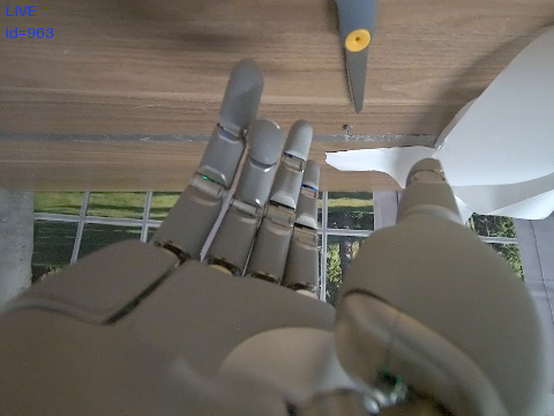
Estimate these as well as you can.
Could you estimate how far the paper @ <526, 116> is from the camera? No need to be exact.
Around 17 centimeters
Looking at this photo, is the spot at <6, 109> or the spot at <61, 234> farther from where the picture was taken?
The spot at <61, 234>
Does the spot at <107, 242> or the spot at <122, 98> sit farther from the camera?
The spot at <107, 242>
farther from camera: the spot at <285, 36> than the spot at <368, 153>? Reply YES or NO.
NO
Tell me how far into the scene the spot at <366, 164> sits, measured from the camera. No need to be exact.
Around 41 centimeters
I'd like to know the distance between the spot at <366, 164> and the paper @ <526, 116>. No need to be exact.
Around 24 centimeters
